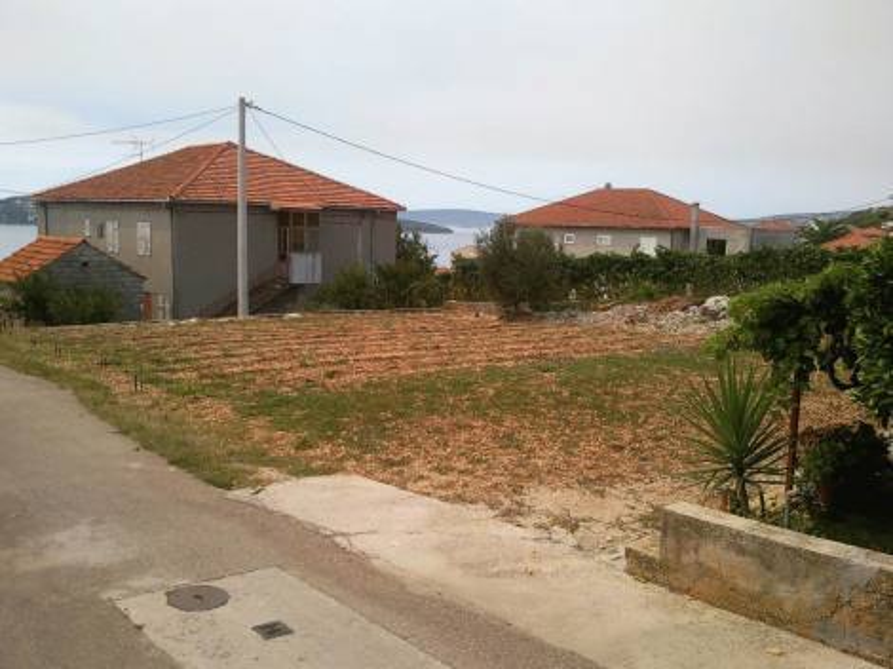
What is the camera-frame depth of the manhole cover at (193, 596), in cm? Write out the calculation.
Edge pixels: (165, 598), (230, 598)
Actual span across the view ≈ 38.2 cm
Apparent span = 230 - 165 = 65 px
Focal length ≈ 890 px
Depth = focal length · actual span / apparent span = 890 · 38.2 / 65 = 523.0 cm
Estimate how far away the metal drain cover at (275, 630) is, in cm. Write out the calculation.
Edge pixels: (251, 628), (294, 631)
Actual span across the view ≈ 23.4 cm
Apparent span = √((294 - 251)² + (631 - 628)²) = 43 px
Depth = focal length · actual span / apparent span = 890 · 23.4 / 43 = 484.3 cm
